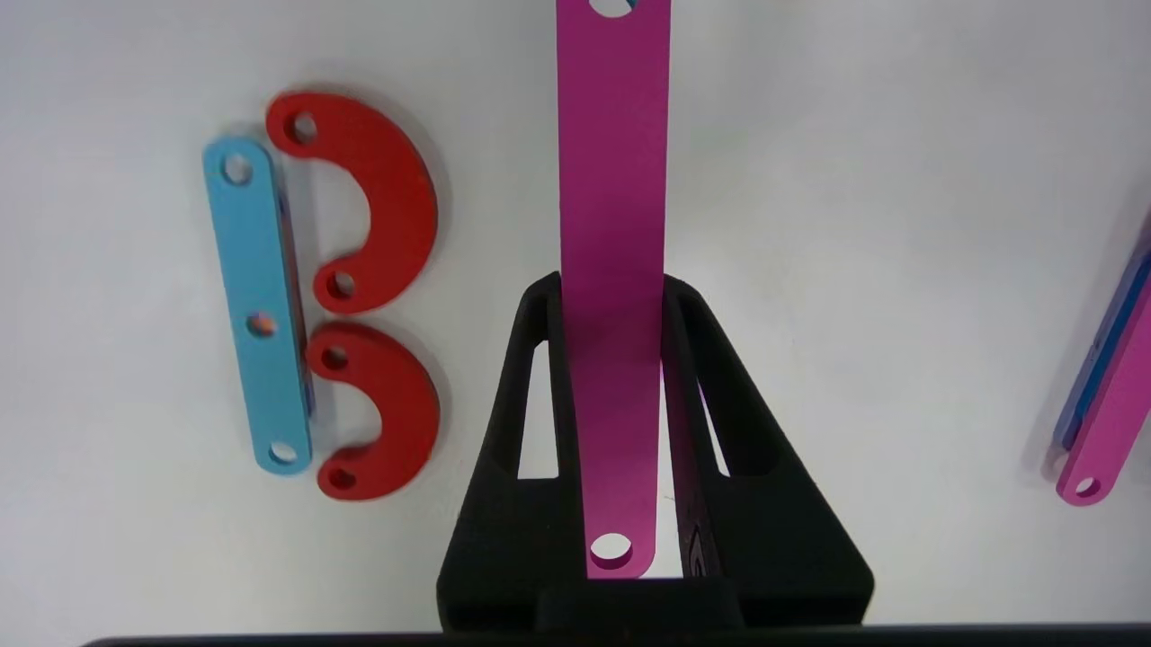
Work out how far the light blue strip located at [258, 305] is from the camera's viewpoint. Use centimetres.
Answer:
19.1 centimetres.
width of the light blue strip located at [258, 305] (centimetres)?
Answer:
2.2 centimetres.
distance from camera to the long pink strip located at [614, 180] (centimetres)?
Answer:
11.3 centimetres.
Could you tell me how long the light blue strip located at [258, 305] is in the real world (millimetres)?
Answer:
120 millimetres.
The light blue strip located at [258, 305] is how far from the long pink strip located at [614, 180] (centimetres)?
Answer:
13.8 centimetres.
